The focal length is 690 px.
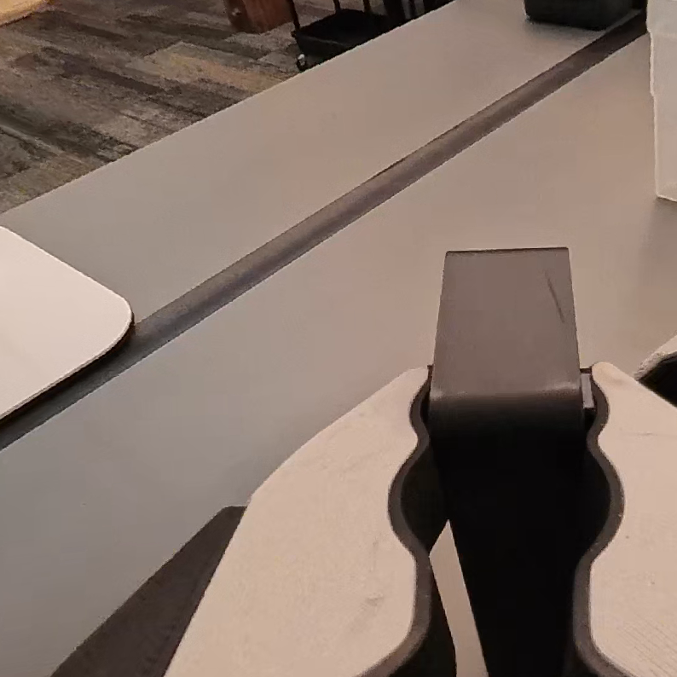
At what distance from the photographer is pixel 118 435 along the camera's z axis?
0.283m

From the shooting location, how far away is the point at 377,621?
0.074 metres

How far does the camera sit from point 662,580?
0.234 ft

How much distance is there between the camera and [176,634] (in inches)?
3.09

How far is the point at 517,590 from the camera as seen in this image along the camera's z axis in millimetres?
127

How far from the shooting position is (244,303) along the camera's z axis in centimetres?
33.1

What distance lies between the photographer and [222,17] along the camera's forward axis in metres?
3.250

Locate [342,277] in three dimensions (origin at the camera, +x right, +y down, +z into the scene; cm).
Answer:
(0.6, -2.5, 33.1)

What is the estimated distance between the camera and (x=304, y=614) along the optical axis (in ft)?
0.254

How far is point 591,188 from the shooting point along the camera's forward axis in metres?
0.344
